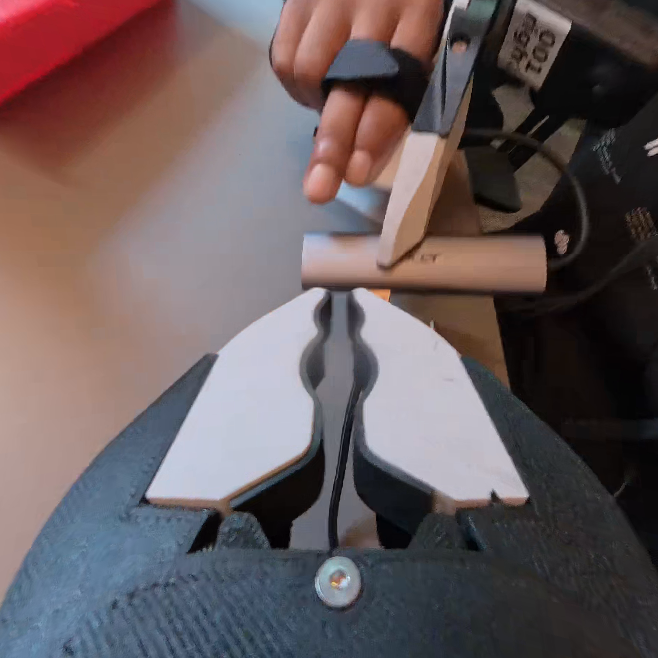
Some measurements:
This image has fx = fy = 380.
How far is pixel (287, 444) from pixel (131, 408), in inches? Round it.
~5 in
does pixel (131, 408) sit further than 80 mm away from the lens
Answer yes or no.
Yes
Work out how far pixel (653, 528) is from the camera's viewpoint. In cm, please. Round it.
~22 cm
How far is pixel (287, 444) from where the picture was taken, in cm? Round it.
~7 cm
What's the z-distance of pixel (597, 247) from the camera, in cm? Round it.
~26 cm
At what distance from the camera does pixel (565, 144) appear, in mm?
~1269 mm
